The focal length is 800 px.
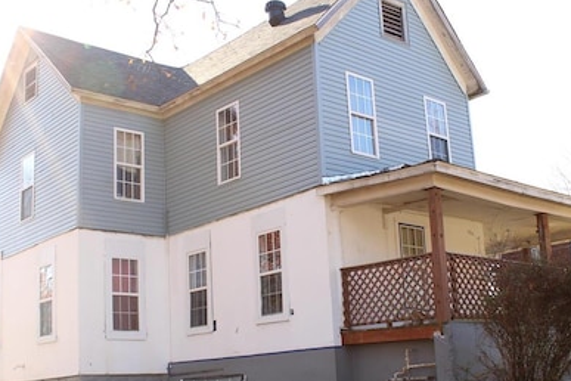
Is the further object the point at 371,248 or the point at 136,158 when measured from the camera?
the point at 136,158

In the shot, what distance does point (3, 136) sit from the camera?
856 inches

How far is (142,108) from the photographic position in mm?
18788

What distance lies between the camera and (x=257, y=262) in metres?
16.0

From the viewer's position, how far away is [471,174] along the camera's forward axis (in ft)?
44.6

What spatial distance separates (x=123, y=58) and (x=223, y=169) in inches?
245

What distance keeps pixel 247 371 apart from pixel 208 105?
19.6 ft

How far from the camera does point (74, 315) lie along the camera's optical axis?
17022 mm

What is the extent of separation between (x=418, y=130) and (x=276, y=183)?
3889mm

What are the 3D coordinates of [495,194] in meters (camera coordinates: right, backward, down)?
(3.80, -14.49, 0.07)

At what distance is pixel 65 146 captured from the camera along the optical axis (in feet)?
60.5

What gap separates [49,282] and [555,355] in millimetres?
11584

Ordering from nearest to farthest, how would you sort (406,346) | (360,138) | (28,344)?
1. (406,346)
2. (360,138)
3. (28,344)

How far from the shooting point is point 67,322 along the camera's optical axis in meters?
17.3

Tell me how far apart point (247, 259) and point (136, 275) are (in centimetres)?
309

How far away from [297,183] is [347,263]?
1.83m

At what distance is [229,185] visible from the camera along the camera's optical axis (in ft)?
55.9

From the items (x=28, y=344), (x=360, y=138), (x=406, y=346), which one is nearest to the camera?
(x=406, y=346)

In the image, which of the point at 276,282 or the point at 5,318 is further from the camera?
the point at 5,318

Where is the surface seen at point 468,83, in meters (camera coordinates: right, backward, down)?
(4.51, -19.86, -2.63)

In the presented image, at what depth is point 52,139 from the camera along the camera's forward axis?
19.1m

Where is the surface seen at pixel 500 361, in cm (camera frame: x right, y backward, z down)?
(363, -1331, 287)

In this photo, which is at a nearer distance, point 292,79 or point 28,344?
point 292,79
